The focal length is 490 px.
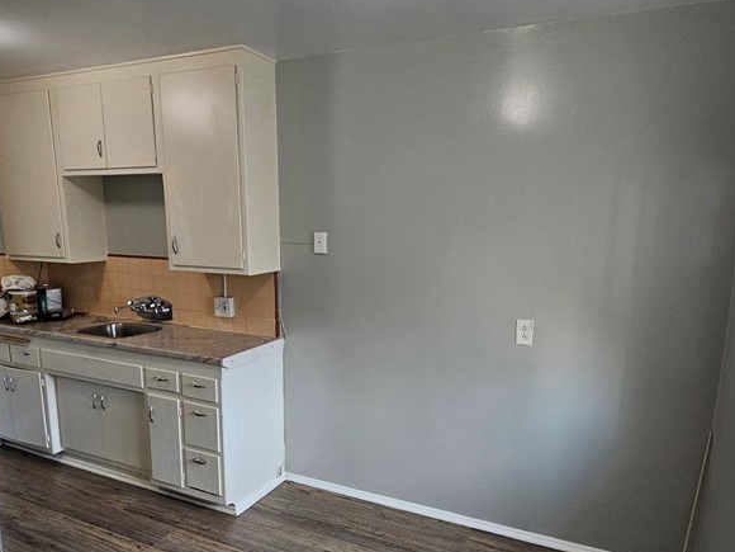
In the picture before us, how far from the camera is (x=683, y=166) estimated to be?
6.56 ft

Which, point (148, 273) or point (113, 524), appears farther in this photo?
point (148, 273)

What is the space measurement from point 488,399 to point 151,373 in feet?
6.03

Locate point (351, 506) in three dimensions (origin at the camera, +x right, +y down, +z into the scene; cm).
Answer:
(-9, 134, 271)

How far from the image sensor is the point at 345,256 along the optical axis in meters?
2.70

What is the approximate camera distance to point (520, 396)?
2.34 meters

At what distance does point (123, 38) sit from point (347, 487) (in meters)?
2.67

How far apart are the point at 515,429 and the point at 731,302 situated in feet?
3.52

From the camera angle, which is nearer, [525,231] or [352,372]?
[525,231]

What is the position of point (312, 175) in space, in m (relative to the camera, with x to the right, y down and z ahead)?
(-0.30, -0.54, 2.75)

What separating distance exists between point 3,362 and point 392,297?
264 cm

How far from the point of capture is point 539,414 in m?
2.30

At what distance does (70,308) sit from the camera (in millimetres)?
3631

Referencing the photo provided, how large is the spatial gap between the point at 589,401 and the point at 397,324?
101cm

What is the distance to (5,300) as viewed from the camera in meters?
3.38

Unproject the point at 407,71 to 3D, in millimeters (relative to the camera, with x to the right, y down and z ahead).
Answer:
(202, -989, 2466)

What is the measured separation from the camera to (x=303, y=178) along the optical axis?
277 centimetres

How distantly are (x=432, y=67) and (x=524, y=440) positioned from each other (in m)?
1.87

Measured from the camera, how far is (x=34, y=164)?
128 inches

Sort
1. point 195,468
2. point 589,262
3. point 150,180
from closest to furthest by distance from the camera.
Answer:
point 589,262, point 195,468, point 150,180

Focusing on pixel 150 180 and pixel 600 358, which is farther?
pixel 150 180

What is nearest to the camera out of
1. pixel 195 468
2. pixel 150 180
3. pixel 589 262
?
pixel 589 262

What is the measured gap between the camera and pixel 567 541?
7.55 feet
